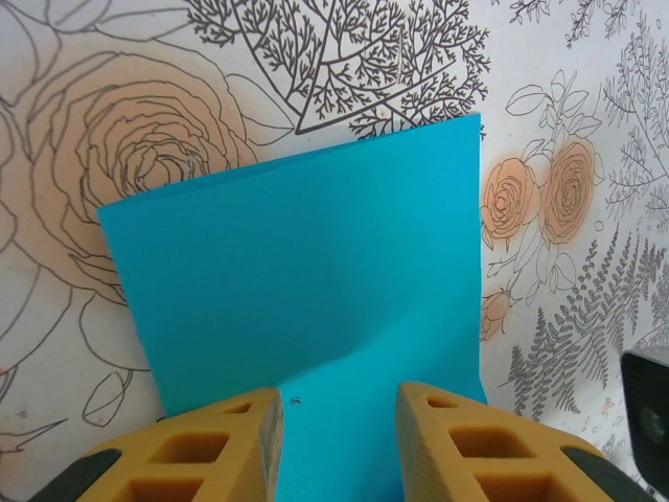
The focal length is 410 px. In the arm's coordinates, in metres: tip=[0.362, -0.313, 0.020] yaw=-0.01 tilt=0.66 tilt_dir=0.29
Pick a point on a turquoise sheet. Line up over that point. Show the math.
Turquoise sheet: pixel (304, 283)
Where the gripper would land: (317, 387)
Error right in the image ≈ -0.003 m
Error up in the image ≈ 0.028 m
Image right, in the arm's axes = (cos(yaw), sin(yaw)) = (cos(-0.01), sin(-0.01)) = (1.000, -0.010)
Image up, in the arm's axes = (-sin(yaw), cos(yaw)) = (0.010, 1.000)
Move = error right × image right + error up × image up = -0.003 × (1.000, -0.010) + 0.028 × (0.010, 1.000) = (-0.003, 0.028) m
Target = tip + move = (0.362, -0.313) + (-0.003, 0.028) = (0.359, -0.285) m
Length of the move = √((-0.003)² + 0.028²) = 0.028 m
Lined up before moving (within 0.02 m)? 0.028 ≥ 0.02, so no
